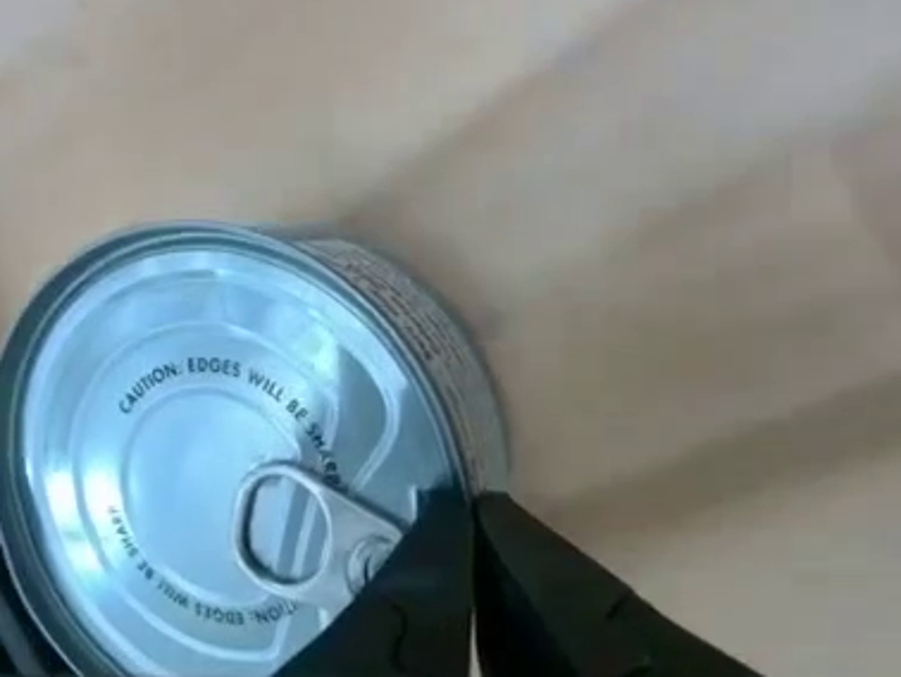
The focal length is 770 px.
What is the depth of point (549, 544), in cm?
8.8
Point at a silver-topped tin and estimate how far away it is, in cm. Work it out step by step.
Position in the image: (232, 351)
Edge pixels: (21, 589), (405, 276)
Apparent size = √((405 - 21)² + (589 - 276)²) = 495 px
True size ≈ 8.0 cm
Distance from the camera = focal length · true size / apparent size = 770 · 8.0 / 495 = 12.4 cm
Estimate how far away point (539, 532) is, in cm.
9.2
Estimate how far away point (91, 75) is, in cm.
12.7
